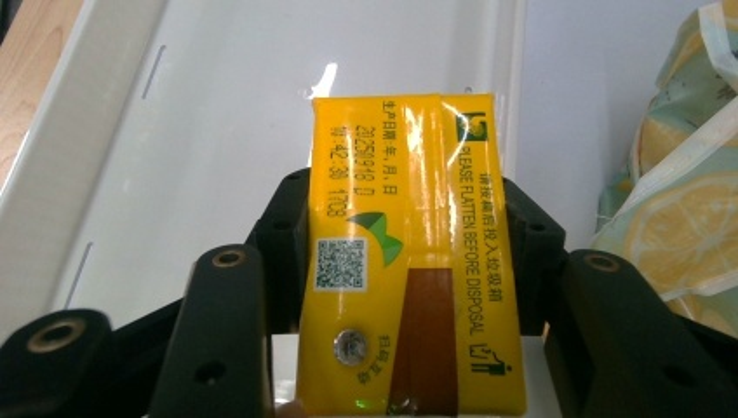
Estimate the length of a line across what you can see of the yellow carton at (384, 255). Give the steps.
Real size ≈ 4.5 cm
Edges: (308, 255), (509, 255)
Size in the image = 509 - 308 = 201 px
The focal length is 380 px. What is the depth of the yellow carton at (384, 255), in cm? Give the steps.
Distance from the camera = focal length · real size / size in the image = 380 · 4.5 / 201 = 8.5 cm
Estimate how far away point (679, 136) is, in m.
0.132
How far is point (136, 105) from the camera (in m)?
0.205
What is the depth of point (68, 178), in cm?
18.0
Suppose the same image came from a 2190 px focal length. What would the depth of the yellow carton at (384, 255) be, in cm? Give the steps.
Distance from the camera = focal length · real size / size in the image = 2190 · 4.5 / 201 = 49.0 cm
